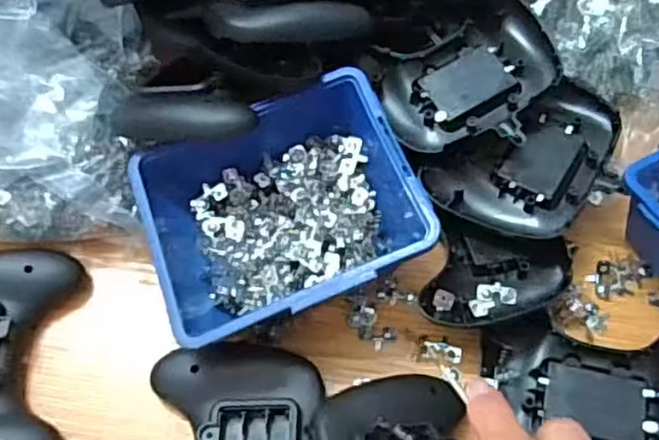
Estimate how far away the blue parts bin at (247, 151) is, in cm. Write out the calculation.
Edges: (152, 262), (404, 155)
Real span ≈ 15.1 cm
Span in pixels = √((404 - 152)² + (262 - 155)²) = 274 px
Focal length ≈ 670 px
Depth = focal length × real span / span in pixels = 670 × 15.1 / 274 = 36.9 cm
